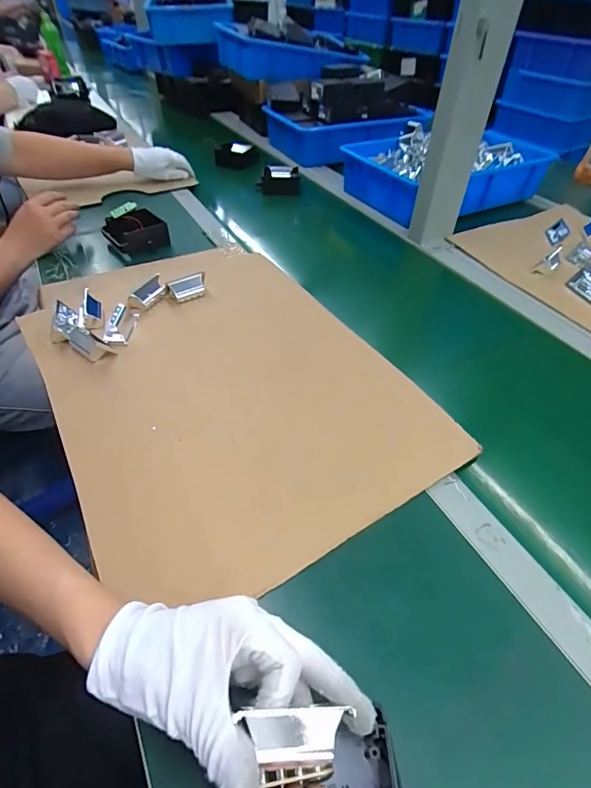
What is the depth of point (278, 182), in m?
0.988
